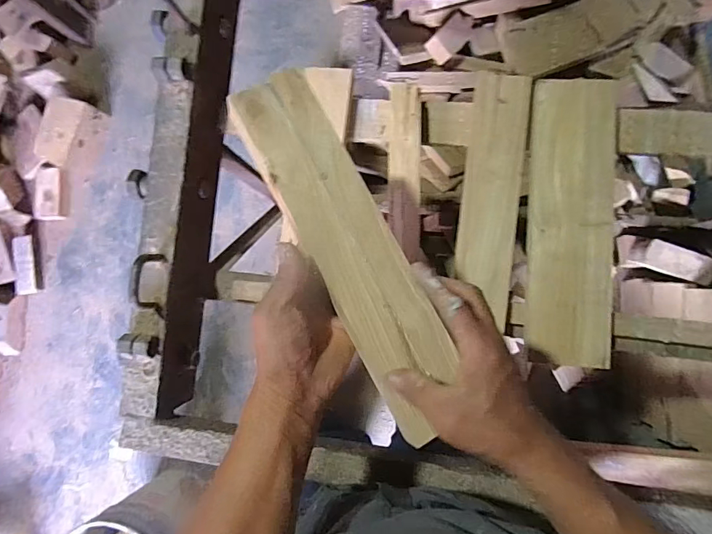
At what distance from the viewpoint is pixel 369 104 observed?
0.663m

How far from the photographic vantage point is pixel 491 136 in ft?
1.992

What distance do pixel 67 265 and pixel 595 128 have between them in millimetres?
1589

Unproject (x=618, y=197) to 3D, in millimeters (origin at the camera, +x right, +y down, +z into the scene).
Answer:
(659, -174, 1096)

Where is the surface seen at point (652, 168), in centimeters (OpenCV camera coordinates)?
(73.5, -24.3, 108.1)

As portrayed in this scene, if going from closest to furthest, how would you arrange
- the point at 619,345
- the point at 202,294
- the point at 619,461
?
1. the point at 202,294
2. the point at 619,461
3. the point at 619,345

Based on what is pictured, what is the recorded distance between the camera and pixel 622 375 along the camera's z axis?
1152 mm

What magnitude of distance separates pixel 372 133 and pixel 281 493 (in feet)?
1.678

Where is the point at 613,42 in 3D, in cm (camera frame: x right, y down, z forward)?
(63.1, -54.8, 106.7)

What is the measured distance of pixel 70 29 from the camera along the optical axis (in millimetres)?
1500

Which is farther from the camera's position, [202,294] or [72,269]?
[72,269]

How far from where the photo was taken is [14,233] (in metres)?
1.498

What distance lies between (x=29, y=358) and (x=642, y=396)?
1.874 meters

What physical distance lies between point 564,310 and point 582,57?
784mm

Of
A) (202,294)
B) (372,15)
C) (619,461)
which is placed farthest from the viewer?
(372,15)

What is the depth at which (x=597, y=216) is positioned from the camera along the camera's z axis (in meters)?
0.580

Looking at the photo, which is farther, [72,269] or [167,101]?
[72,269]

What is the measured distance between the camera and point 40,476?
1.465 metres

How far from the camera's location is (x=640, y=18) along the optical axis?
1023 mm

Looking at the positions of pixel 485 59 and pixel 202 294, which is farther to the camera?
pixel 485 59

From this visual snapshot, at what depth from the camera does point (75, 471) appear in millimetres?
1436

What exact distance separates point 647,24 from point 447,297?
110.9 centimetres

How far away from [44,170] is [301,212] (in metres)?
1.515
